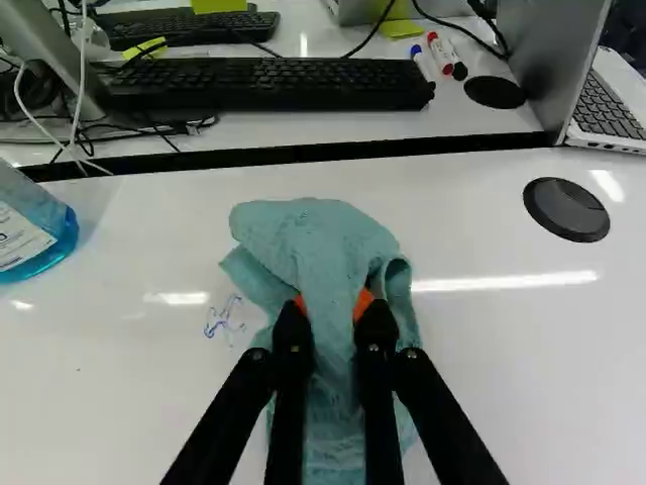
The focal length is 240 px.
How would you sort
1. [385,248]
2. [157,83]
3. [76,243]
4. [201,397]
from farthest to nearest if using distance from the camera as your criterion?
[157,83] → [76,243] → [201,397] → [385,248]

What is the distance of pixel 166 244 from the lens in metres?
0.245

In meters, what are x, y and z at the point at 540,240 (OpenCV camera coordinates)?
(0.213, -0.012, 0.245)

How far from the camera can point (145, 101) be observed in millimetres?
314

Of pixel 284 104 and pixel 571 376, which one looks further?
pixel 284 104

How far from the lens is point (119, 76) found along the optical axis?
33.1 cm

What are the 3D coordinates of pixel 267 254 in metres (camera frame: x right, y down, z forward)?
(-0.038, 0.001, 0.142)

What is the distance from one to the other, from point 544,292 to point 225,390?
0.267 m

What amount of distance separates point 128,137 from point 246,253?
0.303m

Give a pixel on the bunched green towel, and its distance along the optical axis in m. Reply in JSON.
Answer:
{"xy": [321, 237], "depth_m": 0.130}

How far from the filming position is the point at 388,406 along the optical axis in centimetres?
9.9

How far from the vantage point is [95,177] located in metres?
0.291

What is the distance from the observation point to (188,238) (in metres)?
0.247

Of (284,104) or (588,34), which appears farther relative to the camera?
(284,104)

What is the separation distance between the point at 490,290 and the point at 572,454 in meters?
0.124

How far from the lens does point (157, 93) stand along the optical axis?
1.014 feet

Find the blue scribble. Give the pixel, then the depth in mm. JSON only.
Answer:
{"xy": [223, 318], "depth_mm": 208}

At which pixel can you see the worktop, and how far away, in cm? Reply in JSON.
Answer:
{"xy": [132, 354], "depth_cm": 19.4}

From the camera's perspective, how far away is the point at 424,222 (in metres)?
0.255

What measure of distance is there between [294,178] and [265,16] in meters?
0.438
